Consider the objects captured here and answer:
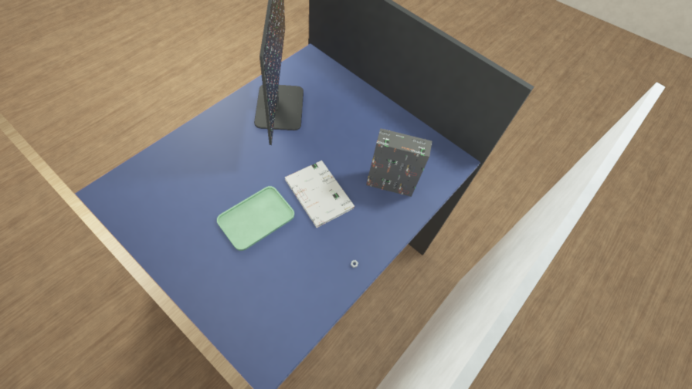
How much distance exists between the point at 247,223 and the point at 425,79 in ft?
2.56

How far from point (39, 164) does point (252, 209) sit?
0.58 metres

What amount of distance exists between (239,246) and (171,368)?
38.66 inches

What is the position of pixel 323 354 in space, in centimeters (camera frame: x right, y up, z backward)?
(-10.7, -75.6, -192.5)

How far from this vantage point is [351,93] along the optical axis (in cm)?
160.9

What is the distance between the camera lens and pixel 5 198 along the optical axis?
218.0cm

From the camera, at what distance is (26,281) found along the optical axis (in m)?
1.97

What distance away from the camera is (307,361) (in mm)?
1903

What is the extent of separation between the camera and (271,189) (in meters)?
1.35

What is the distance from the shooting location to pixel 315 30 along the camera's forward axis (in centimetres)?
166.1

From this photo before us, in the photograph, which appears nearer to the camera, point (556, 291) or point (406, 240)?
point (406, 240)

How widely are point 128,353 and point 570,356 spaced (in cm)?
210.9

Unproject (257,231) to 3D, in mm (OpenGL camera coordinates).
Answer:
(-274, -114, -1267)

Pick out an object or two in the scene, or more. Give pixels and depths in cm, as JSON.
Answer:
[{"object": "book", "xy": [319, 194], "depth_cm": 134.4}, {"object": "tray", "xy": [255, 218], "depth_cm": 128.9}, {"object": "monitor", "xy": [270, 79], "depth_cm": 116.6}, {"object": "box", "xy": [398, 162], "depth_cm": 124.7}]

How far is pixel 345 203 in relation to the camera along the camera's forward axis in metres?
1.33

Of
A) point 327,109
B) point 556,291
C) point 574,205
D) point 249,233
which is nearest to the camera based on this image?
point 574,205

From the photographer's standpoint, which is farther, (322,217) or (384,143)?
(322,217)

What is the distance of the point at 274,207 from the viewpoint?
1315 millimetres
